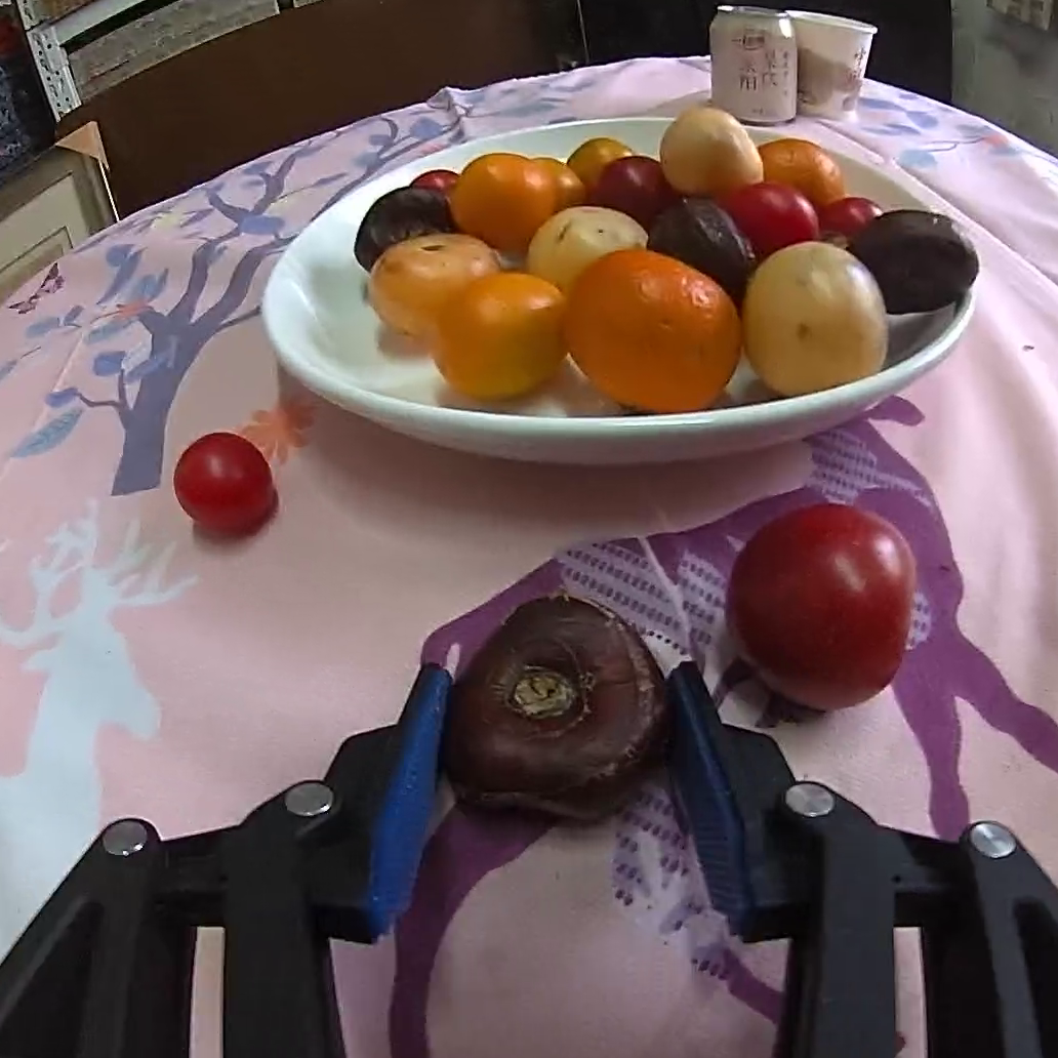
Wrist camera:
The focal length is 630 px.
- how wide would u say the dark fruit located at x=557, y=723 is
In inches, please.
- roughly 1.6 inches
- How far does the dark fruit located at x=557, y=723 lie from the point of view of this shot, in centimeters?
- roughly 10.8 centimeters
